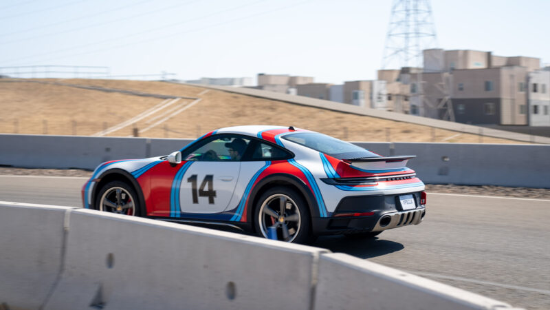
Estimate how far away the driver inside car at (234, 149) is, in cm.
701.2
